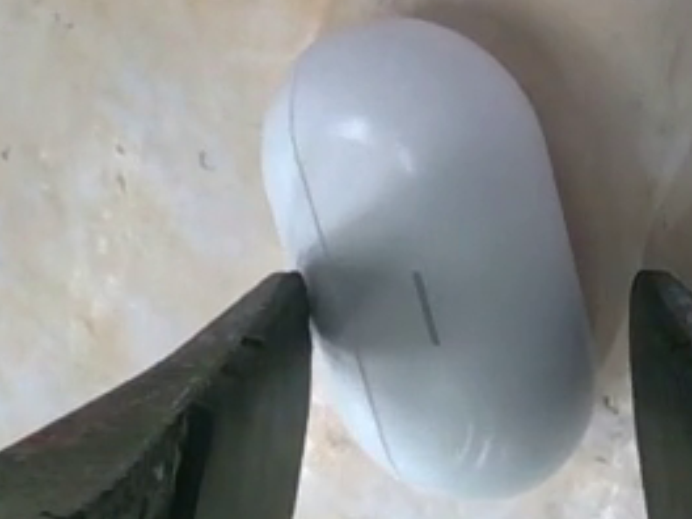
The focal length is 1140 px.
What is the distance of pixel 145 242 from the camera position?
209 mm

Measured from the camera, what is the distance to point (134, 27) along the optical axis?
187 millimetres

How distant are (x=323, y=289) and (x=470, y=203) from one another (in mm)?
23

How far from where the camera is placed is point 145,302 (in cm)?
21.6

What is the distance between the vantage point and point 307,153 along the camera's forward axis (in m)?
0.145

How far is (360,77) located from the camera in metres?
0.141

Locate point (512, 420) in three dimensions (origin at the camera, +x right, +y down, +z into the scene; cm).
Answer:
(2.2, 2.0, 14.6)

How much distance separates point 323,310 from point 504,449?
29 mm

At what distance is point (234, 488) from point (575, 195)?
2.58 inches

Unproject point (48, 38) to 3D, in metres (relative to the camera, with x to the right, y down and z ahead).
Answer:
(-0.051, -0.039, 0.201)

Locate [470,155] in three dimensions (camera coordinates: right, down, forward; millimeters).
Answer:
(15, -13, 137)

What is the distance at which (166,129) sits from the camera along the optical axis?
193 millimetres

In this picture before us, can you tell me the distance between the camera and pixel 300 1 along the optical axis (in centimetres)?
16.3

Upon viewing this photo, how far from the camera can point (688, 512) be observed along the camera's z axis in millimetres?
106

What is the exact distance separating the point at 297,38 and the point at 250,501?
7.7 centimetres

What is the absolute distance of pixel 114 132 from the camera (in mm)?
201
